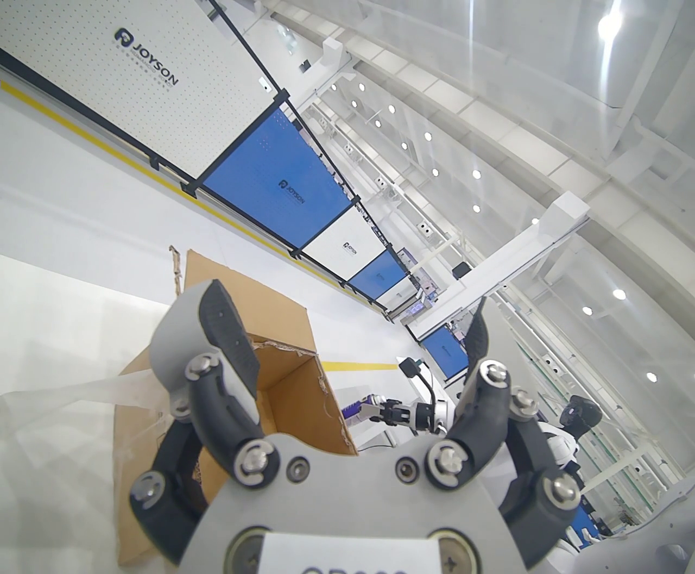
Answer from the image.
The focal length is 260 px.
Input: Can you see whether the point at (x=430, y=134) or the point at (x=160, y=312) is farther from the camera?
A. the point at (x=160, y=312) B. the point at (x=430, y=134)
Output: B
Input: Can you see whether the point at (x=185, y=47) or the point at (x=588, y=338) is farther from the camera?
A. the point at (x=185, y=47) B. the point at (x=588, y=338)
Output: B
Input: Can you see whether the point at (x=518, y=139) or the point at (x=322, y=252) is farther from the camera?
A. the point at (x=322, y=252) B. the point at (x=518, y=139)
Output: B
Input: camera to the point at (x=605, y=430) distance pls
A. 5.9 m B. 11.9 m
Output: A
Input: In the actual world, the point at (x=605, y=430) is how far from the point at (x=518, y=139)?
A. 7.4 m B. 14.1 m C. 26.8 m
Output: A
